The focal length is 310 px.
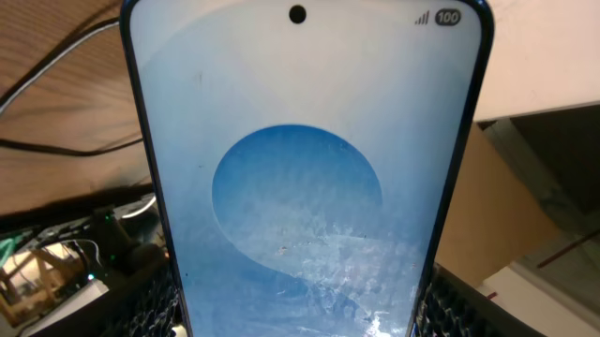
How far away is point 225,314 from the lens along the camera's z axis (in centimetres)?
8.9

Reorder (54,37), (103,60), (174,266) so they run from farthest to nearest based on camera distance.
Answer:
(103,60)
(54,37)
(174,266)

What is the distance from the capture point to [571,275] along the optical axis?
2237 mm

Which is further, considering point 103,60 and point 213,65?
point 103,60

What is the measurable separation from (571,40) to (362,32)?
61.1cm

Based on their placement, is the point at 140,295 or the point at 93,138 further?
the point at 93,138

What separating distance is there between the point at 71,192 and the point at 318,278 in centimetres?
44.9

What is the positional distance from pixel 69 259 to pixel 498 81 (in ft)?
3.024

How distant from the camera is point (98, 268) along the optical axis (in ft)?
1.454

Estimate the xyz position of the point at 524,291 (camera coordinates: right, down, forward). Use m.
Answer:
(1.564, 0.866, 2.124)

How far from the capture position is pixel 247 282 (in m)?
0.084

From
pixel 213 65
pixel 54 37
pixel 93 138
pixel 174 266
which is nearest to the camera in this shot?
pixel 213 65

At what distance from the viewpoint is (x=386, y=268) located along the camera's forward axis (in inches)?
3.17

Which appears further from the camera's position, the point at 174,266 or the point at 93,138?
the point at 93,138

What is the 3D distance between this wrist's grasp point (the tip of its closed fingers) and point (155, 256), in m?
0.456

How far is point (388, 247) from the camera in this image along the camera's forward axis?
0.078 metres

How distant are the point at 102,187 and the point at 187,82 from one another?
493 millimetres

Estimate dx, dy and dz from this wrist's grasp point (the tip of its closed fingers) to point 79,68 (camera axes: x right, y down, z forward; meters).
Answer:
(-0.162, -0.107, 0.124)

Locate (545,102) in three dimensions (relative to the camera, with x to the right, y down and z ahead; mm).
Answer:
(503, -138, 625)

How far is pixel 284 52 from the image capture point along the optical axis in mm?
60

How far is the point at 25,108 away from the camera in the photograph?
220mm

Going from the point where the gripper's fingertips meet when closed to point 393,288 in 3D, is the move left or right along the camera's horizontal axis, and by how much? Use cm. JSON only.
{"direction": "right", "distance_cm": 2.6}

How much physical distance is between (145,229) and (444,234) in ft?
2.699

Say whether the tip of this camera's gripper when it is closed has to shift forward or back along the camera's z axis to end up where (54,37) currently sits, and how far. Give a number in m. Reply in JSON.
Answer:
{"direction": "forward", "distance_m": 0.089}

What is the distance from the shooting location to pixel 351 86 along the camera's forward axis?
62 millimetres

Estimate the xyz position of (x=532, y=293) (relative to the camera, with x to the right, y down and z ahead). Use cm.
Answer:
(155.7, 84.3, 203.6)

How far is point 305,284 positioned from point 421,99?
5.6 cm
